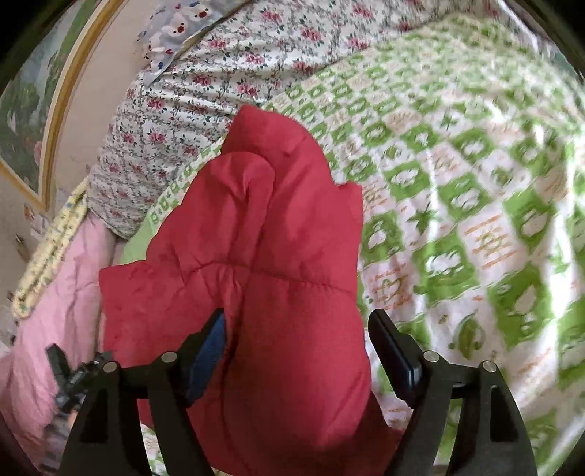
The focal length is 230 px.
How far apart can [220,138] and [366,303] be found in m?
0.551

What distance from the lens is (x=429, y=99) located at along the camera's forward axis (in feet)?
0.643

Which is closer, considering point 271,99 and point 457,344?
point 457,344

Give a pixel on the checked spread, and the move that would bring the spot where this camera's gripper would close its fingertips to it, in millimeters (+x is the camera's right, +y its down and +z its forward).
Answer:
[457,219], offset (113, -59, 0)

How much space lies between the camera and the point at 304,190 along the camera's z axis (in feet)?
0.404

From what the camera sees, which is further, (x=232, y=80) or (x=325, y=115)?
(x=232, y=80)

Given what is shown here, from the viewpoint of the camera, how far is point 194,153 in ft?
1.796

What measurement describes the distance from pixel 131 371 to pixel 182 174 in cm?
63.9

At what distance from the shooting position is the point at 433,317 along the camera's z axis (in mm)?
112

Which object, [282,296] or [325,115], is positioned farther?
[325,115]

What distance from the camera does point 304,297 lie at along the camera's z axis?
0.095m

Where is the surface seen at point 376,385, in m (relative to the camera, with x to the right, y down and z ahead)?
(0.049, 0.083, 0.115)

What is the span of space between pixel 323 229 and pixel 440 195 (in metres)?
0.112

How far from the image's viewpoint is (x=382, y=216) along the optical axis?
7.10 inches

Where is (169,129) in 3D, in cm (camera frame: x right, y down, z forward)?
(-34.4, -32.8, 47.3)

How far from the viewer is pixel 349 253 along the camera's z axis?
0.109m

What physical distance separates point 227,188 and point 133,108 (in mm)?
592

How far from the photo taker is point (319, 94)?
379 mm
